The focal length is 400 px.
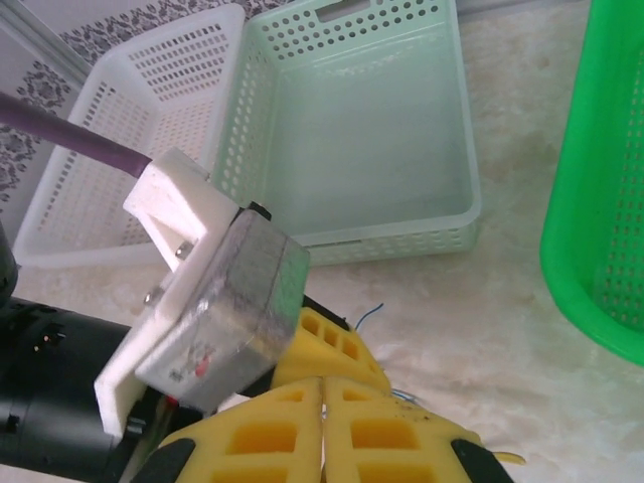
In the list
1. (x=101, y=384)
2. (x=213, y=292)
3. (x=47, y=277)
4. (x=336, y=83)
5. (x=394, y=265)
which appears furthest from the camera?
(x=47, y=277)

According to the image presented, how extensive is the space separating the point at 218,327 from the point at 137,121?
2.033ft

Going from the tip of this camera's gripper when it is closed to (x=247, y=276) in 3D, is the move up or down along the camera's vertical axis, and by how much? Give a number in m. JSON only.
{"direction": "up", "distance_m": 0.028}

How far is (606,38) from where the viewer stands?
11.31 inches

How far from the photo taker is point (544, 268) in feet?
0.783

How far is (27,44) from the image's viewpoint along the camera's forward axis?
676 millimetres

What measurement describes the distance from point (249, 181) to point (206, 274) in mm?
379

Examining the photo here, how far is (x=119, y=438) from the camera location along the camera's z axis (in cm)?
12.5

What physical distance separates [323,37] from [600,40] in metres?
0.328

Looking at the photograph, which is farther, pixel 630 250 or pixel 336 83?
pixel 336 83

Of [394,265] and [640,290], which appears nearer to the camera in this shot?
[640,290]

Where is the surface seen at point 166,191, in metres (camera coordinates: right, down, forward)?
(-0.044, -0.015, 0.111)

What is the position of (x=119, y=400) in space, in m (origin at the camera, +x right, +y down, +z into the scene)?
(-0.061, 0.047, 0.118)

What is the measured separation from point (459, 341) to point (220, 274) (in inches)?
11.23

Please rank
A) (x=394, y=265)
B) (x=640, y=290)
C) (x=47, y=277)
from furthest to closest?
(x=47, y=277), (x=394, y=265), (x=640, y=290)

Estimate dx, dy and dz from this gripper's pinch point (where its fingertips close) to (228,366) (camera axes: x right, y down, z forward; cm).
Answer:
(-2.5, -0.3, 1.1)

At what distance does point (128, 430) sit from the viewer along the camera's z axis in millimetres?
123

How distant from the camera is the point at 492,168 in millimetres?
382

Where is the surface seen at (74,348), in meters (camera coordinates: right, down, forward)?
(-0.088, 0.037, 0.140)

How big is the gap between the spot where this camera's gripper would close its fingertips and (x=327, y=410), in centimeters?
2.1

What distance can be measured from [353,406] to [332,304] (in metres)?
0.316

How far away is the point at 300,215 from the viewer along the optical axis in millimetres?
446

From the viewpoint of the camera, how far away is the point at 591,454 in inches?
10.54

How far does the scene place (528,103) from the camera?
0.396 meters

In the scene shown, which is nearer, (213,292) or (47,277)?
(213,292)

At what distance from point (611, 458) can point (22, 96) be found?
0.917 meters

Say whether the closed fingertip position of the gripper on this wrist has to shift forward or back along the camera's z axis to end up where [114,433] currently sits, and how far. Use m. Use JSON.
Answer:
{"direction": "forward", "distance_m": 0.032}
